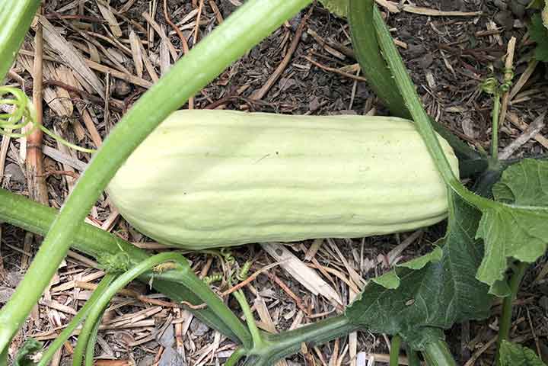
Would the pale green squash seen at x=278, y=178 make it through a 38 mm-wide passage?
No.

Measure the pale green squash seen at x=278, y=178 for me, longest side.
223 mm.

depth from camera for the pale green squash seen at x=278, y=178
594 mm.

